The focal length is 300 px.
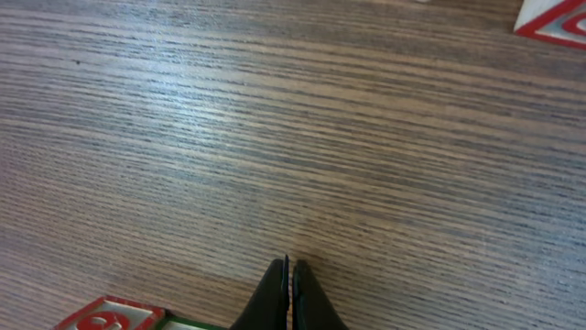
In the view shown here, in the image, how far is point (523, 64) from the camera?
8.6 centimetres

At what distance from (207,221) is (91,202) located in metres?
0.05

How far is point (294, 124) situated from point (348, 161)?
0.072ft

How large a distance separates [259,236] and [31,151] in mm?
104

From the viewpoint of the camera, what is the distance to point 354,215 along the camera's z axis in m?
0.10

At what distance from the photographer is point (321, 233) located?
0.10 m

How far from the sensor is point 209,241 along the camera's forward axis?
0.11m

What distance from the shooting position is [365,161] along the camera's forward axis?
9.7 centimetres

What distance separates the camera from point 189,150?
0.11m

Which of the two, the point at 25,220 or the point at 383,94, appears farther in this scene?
the point at 25,220

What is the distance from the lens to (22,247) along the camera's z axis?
0.420 feet

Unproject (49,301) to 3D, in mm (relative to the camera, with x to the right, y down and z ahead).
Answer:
(-104, 59, 128)

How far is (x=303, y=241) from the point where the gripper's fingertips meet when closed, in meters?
0.01

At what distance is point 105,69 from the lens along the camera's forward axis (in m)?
0.11

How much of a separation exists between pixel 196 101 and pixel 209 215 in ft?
0.14

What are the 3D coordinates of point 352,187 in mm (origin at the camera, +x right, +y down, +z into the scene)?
(21, 8, 99)

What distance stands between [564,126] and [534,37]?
2.7cm

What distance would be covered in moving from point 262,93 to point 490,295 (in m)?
0.10

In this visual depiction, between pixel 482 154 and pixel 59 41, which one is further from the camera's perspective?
pixel 59 41

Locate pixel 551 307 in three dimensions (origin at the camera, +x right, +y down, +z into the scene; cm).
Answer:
(8.0, 4.4, 9.0)

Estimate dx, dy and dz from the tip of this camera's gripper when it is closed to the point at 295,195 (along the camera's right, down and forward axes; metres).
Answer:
(0.002, -0.024, 0.008)

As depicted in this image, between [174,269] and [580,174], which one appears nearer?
[580,174]

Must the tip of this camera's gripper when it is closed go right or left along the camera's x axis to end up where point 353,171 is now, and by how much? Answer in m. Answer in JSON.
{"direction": "right", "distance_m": 0.021}

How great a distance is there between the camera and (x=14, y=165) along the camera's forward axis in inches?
4.94
